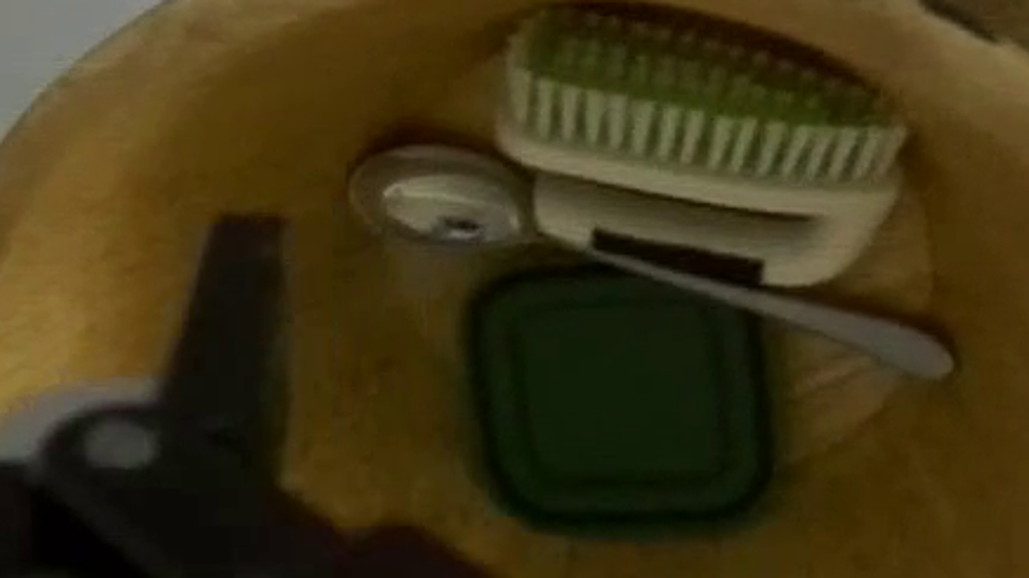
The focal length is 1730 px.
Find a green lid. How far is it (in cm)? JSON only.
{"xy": [612, 359], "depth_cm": 49.9}
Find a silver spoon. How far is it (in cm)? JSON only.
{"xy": [435, 194], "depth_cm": 48.5}
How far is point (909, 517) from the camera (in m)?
0.48
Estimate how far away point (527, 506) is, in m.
0.52
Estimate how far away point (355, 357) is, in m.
0.52
